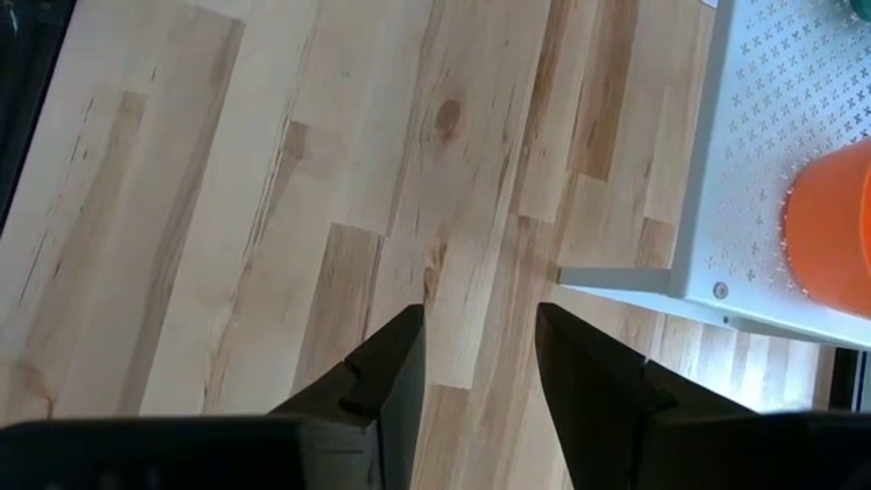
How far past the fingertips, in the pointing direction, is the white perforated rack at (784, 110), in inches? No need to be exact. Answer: The white perforated rack at (784, 110): 7 in.
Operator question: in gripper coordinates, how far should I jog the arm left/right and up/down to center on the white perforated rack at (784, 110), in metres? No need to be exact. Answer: Shift 0.20 m to the right and 0.04 m up.
